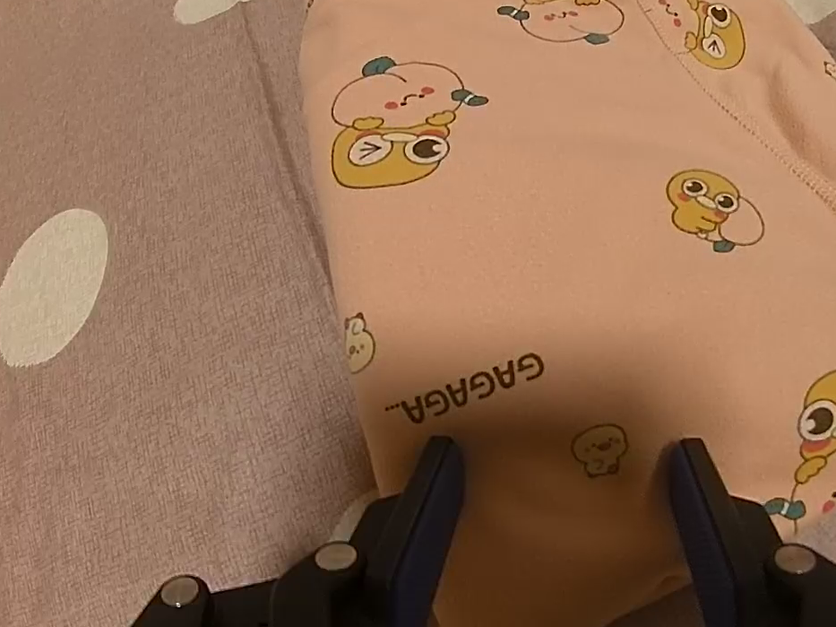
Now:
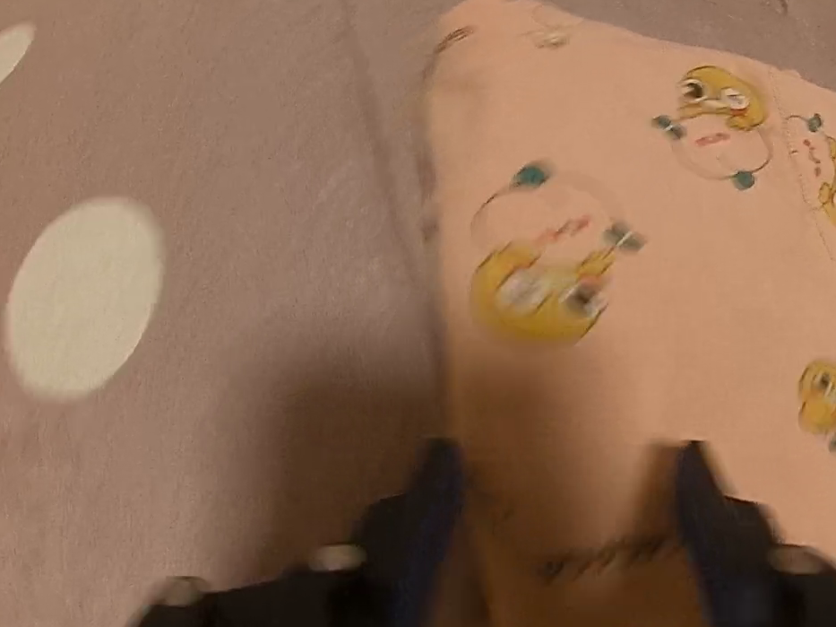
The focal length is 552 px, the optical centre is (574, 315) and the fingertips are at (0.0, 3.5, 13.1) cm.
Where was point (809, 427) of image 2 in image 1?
[685, 228]
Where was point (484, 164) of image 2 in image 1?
[337, 70]
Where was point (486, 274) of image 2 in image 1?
[340, 145]
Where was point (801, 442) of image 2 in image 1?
[678, 243]
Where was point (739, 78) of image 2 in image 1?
out of view
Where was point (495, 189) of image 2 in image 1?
[345, 83]
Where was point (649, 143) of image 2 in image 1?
[495, 28]
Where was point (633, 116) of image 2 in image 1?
[478, 12]
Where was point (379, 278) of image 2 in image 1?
[276, 205]
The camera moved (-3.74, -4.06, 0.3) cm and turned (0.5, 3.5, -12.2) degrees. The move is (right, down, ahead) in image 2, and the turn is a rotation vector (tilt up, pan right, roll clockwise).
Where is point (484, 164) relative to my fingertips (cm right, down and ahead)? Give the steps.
In image 1: (337, 70)
Lens distortion: too large to triangulate
Depth by eye: about 13.4 cm
Right of the camera: about -2.3 cm
Down from the camera: about -3.8 cm
Offset = (right, down, depth) - fingertips = (-2.3, -3.8, 13.4) - (0.0, 3.5, 13.1) = (-2.3, -7.3, 0.3) cm
Between the fingers? no
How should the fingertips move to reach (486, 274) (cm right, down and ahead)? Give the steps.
In image 1: (340, 145)
Lens distortion: too large to triangulate
Depth by eye: about 12.9 cm
Right of the camera = (x - centre x) * depth / focal length = (486 - 574) * 12.9 / 552 = -2.1 cm
Down from the camera = (y - centre y) * depth / focal length = (274 - 315) * 12.9 / 552 = -1.0 cm
Offset = (right, down, depth) - fingertips = (-2.1, -1.0, 12.9) - (0.0, 3.5, 13.1) = (-2.1, -4.5, -0.2) cm
Between the fingers? no
